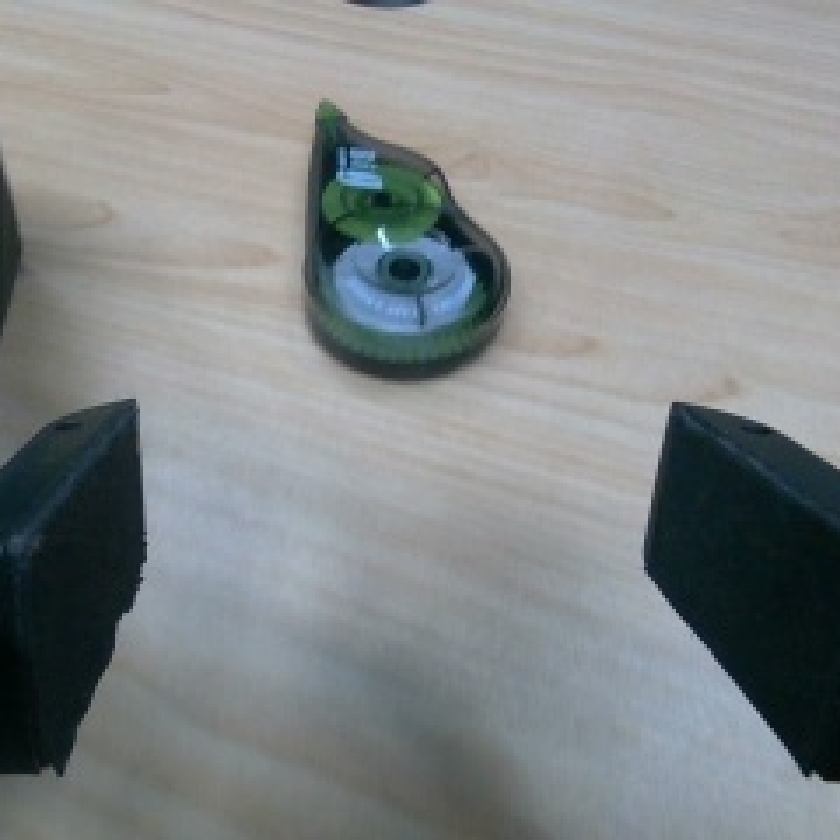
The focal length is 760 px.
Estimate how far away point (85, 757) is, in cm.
13.0
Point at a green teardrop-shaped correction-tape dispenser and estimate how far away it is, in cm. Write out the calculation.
Position in the image: (407, 264)
Opposite edges: (310, 237), (499, 245)
Size in the image = √((499 − 310)² + (245 − 237)²) = 189 px
Physical size ≈ 4.6 cm
Distance = focal length × physical size ÷ size in the image = 760 × 4.6 ÷ 189 = 18.5 cm
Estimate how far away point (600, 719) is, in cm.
13.3
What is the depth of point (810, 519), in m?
0.07
